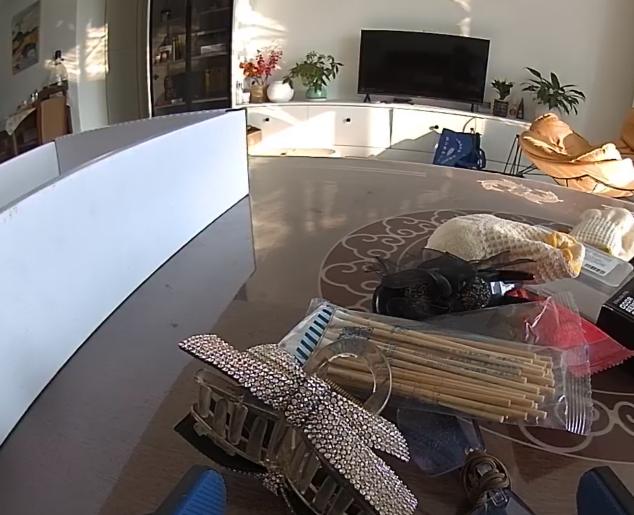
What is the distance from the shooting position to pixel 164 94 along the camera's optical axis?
10.503ft

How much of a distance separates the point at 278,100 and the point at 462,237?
296.9cm

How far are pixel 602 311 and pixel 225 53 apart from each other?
329.1 centimetres

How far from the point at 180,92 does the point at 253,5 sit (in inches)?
34.71

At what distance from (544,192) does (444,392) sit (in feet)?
1.543

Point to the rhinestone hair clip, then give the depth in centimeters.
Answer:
[306,422], 11.3 centimeters

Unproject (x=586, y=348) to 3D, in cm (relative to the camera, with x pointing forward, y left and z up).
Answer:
(13.8, -10.5, -3.2)

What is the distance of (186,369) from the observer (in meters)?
0.207

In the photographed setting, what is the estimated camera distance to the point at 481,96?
8.551 feet

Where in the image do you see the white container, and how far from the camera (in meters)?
[66, 257], 0.214 meters

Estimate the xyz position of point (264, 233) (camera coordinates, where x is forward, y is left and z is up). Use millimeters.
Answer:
(366, 45, 22)

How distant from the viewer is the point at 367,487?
0.100 m

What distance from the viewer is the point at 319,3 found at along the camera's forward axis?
108.29 inches

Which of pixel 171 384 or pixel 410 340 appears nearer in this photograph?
pixel 410 340

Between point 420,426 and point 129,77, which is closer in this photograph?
point 420,426

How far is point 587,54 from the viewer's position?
225.6cm

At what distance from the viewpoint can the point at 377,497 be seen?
99 millimetres

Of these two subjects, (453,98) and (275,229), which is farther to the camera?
(453,98)

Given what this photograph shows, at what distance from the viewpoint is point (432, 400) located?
0.461ft
